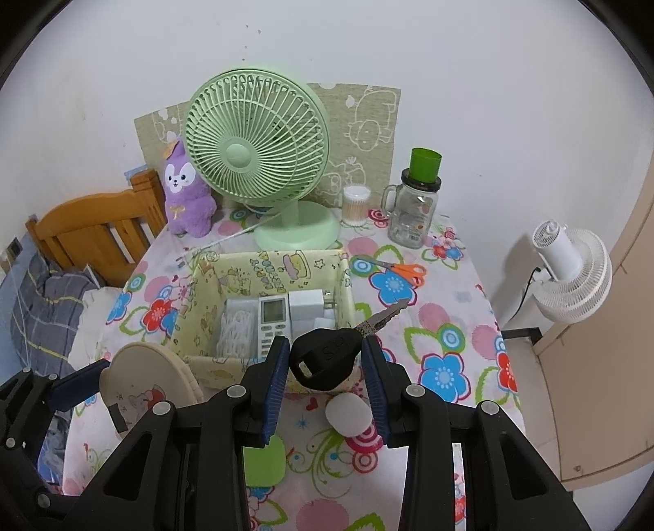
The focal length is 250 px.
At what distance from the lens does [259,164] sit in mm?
284

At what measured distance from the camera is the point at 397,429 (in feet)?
0.21

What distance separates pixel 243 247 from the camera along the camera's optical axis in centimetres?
47.8

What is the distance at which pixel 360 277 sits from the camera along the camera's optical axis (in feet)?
1.38

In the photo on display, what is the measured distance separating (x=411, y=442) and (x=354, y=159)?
1.727 ft

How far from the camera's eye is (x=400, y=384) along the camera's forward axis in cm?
8.3

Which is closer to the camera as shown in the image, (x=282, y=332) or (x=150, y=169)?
(x=282, y=332)

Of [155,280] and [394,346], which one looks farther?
[155,280]

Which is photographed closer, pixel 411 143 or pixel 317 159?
pixel 317 159

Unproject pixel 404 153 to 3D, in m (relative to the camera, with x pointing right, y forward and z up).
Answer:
(0.168, 0.471, 0.270)

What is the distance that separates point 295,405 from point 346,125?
0.49 m

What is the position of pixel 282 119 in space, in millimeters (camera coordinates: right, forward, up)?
(-48, 236, 179)

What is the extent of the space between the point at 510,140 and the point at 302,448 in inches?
27.89

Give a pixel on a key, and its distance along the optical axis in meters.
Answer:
(327, 360), 0.118 meters

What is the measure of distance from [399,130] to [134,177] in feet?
2.06

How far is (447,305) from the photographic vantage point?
0.38m

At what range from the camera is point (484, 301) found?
381mm

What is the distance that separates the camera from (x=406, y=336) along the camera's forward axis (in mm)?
342

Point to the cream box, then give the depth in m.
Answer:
(142, 380), 0.100 m
